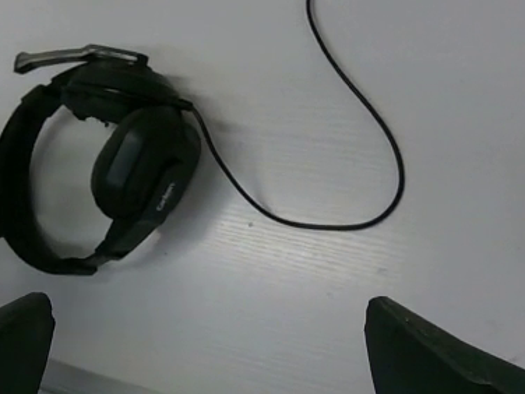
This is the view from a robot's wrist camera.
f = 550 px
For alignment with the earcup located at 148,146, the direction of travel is left.
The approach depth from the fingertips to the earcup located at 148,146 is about 20.4 centimeters.
